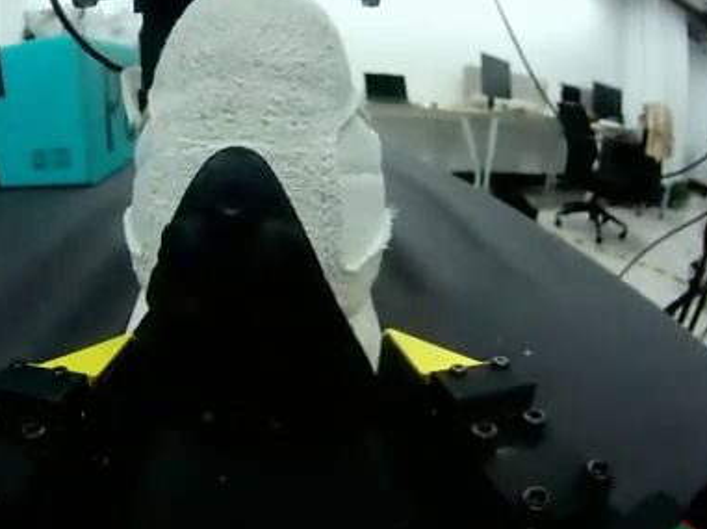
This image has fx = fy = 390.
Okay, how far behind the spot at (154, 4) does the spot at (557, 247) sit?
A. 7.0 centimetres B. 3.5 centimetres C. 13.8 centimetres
C.
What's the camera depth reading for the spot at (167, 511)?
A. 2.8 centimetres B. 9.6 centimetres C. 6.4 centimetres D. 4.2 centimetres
C.
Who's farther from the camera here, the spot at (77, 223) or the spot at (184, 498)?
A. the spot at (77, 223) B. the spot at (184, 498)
A.
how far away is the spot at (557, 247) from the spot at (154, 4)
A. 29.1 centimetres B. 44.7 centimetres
A.
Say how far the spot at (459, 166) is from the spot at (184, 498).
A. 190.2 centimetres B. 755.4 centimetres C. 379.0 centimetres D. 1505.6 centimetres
C.
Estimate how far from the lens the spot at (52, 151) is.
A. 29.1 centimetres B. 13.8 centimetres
A.
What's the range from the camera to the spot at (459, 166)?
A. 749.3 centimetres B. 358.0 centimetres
B.
